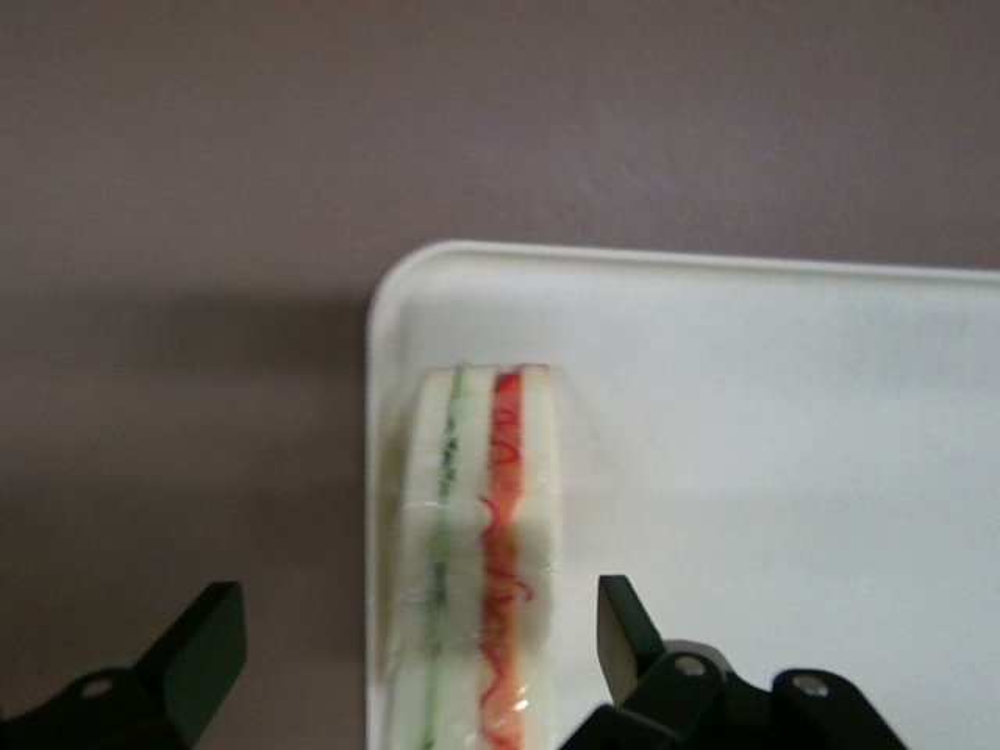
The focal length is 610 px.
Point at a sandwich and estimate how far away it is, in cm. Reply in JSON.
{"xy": [477, 532], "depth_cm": 18.2}
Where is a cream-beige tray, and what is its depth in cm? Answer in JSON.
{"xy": [782, 438], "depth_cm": 24.6}
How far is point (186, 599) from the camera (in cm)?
25.5
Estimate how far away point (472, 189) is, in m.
0.225
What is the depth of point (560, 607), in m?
0.258
